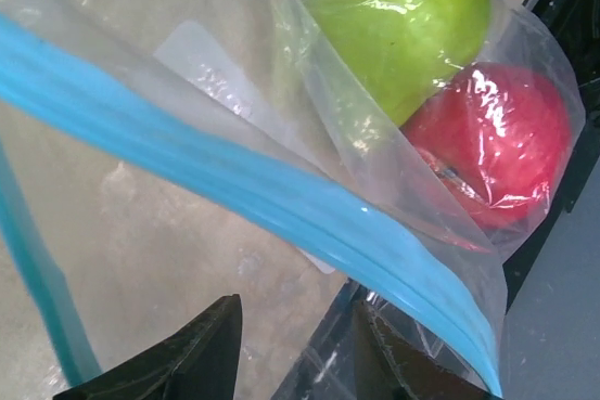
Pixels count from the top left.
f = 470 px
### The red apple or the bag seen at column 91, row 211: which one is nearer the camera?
bag

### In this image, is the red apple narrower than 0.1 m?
Yes.

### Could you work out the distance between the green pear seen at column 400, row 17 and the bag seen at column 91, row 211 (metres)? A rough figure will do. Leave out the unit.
0.14

